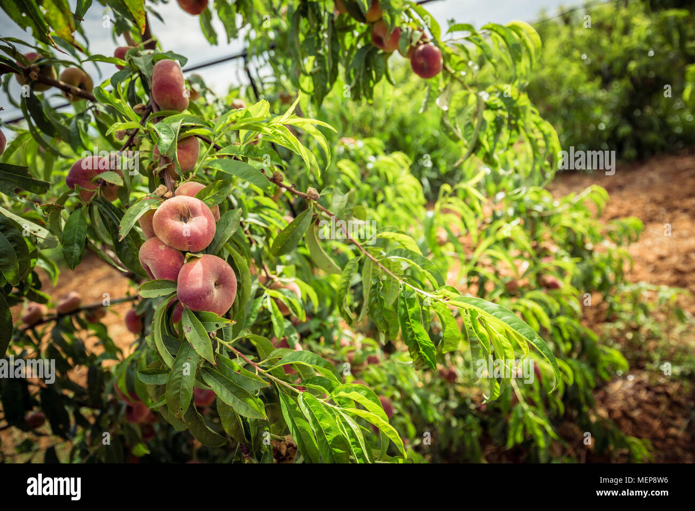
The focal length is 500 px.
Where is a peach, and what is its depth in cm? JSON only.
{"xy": [184, 223], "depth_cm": 50.3}
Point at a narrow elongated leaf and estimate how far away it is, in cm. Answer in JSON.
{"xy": [415, 328], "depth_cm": 59.3}
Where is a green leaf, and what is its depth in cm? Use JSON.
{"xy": [509, 325], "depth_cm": 55.1}
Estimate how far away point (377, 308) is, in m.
0.65
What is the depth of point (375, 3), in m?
0.76
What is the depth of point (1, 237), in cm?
52.3
